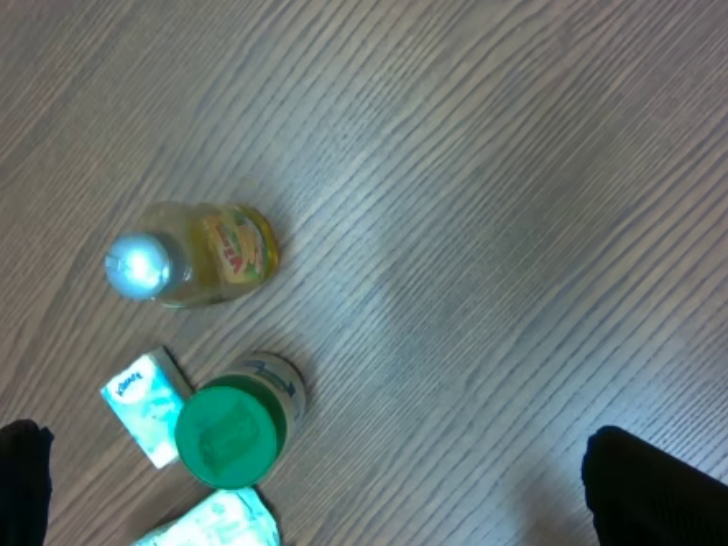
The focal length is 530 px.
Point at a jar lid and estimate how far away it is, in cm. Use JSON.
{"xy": [227, 438], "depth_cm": 32.5}
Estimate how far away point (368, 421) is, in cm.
39.5
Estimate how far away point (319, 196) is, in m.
0.389
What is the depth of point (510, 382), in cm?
37.6
